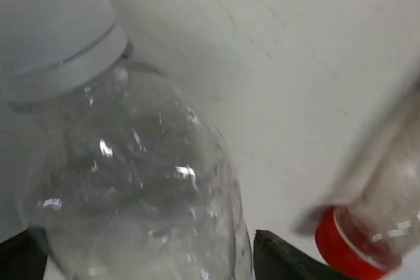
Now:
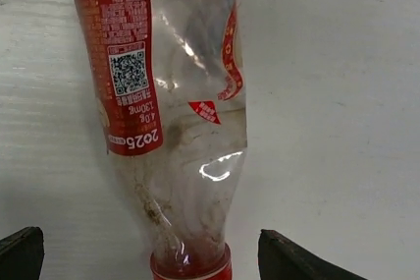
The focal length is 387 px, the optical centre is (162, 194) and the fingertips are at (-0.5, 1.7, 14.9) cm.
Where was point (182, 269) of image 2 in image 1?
[367, 242]
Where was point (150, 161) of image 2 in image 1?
out of view
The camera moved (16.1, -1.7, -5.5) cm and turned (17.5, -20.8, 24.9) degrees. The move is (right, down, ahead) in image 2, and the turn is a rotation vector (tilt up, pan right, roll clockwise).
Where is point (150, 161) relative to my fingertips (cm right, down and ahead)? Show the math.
Same point in image 1: out of view, so can't triangulate
Depth ≈ 14.7 cm
Right of the camera = (x - centre x) * depth / focal length = (150 - 162) * 14.7 / 387 = -0.5 cm
Down from the camera = (y - centre y) * depth / focal length = (161 - 194) * 14.7 / 387 = -1.3 cm
From the fingertips = (right, down, depth) - fingertips = (-0.5, -1.3, 14.7) - (-0.5, 1.7, 14.9) = (0.0, -3.0, -0.2) cm
Between the fingers? no
